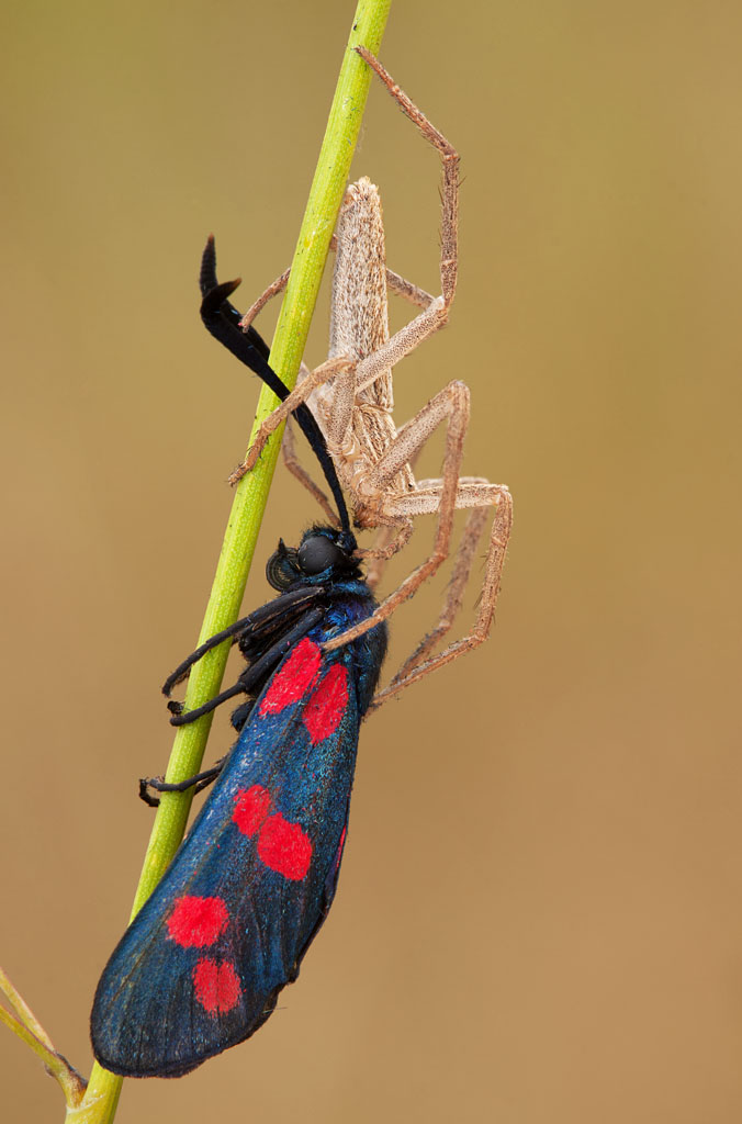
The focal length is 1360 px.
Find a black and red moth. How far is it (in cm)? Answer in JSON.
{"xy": [254, 805], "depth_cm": 3.7}
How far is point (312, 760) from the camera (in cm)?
3.9
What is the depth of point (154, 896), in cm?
3.6
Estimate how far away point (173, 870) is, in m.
0.036
